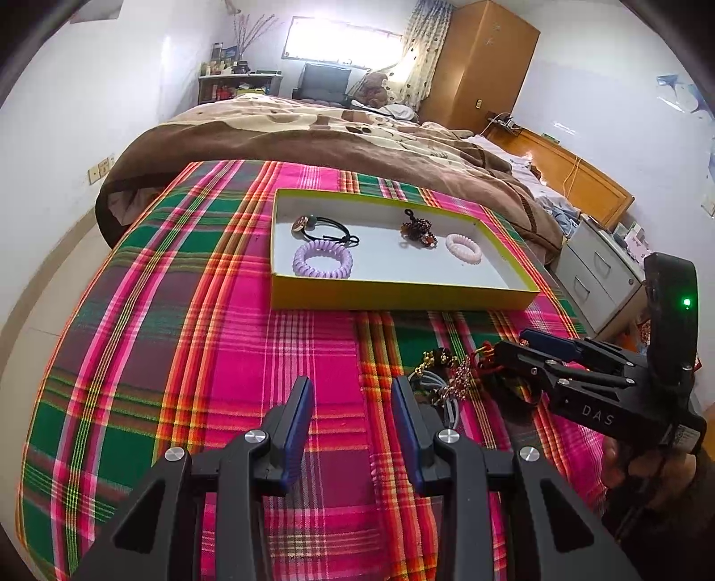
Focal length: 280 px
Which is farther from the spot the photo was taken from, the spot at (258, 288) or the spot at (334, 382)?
Farther: the spot at (258, 288)
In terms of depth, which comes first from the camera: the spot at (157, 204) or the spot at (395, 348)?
That's the spot at (395, 348).
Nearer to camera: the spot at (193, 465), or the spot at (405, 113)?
That would be the spot at (193, 465).
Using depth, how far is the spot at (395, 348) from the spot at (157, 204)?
It's about 12.8 in.
